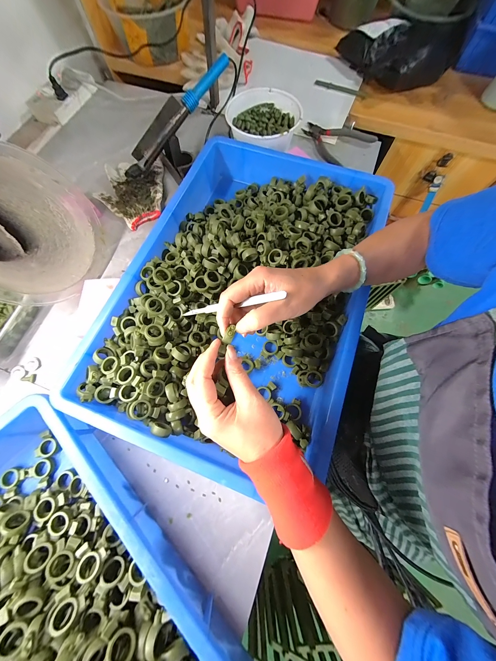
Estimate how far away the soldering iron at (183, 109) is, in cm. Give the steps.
Edge pixels: (224, 52), (138, 164)
True size across the view ≈ 27.5 cm
Size in the image = √((224 − 138)² + (164 − 52)²) = 141 px
Focal length ≈ 220 px
Distance = focal length × true size ÷ size in the image = 220 × 27.5 ÷ 141 = 42.9 cm
